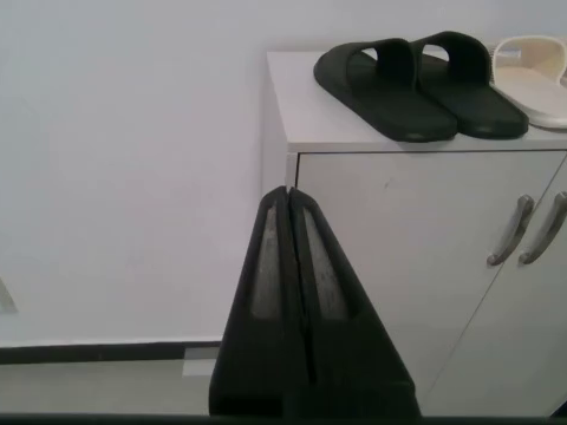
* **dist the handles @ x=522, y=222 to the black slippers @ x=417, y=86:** 17.0 cm
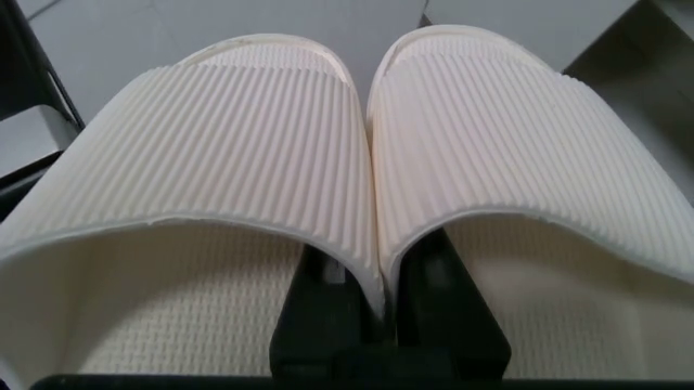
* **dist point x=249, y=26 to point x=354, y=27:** 24.1 cm
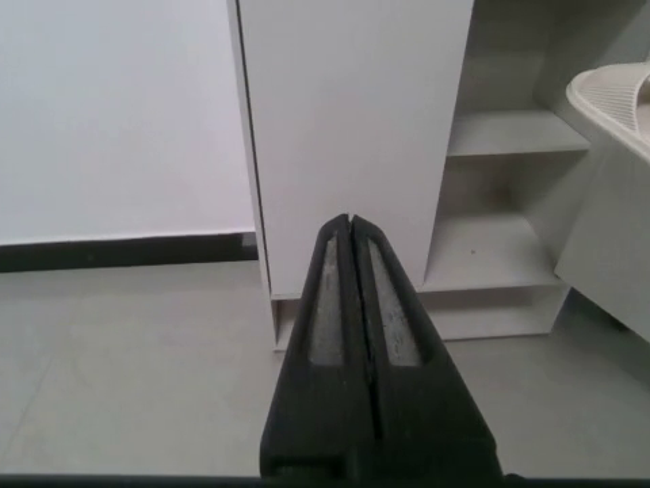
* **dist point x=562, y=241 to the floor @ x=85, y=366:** 82.0 cm
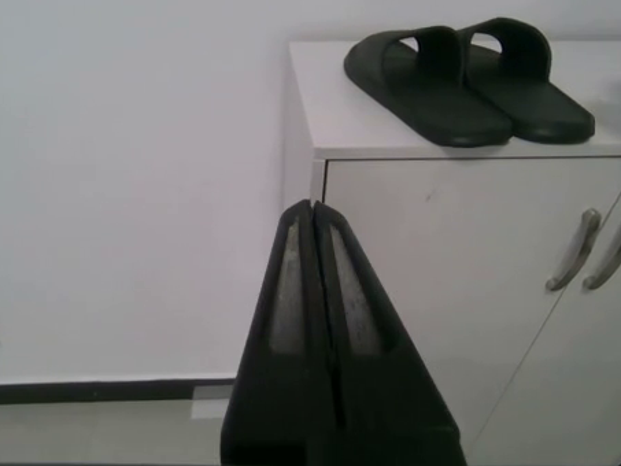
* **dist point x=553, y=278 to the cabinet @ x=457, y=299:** 8.9 cm
